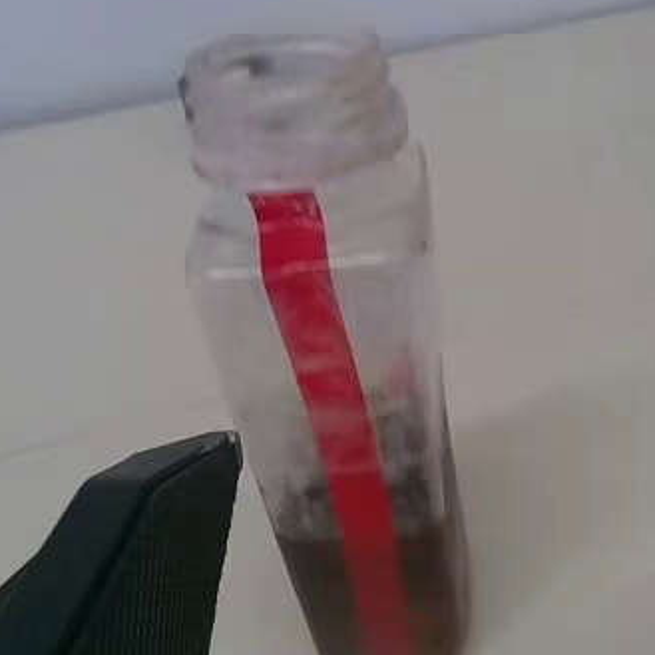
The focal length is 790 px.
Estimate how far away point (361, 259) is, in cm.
13.9
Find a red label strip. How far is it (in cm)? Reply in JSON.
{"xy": [291, 225], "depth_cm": 13.8}
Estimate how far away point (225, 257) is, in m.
0.139
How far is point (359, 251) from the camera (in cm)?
13.9
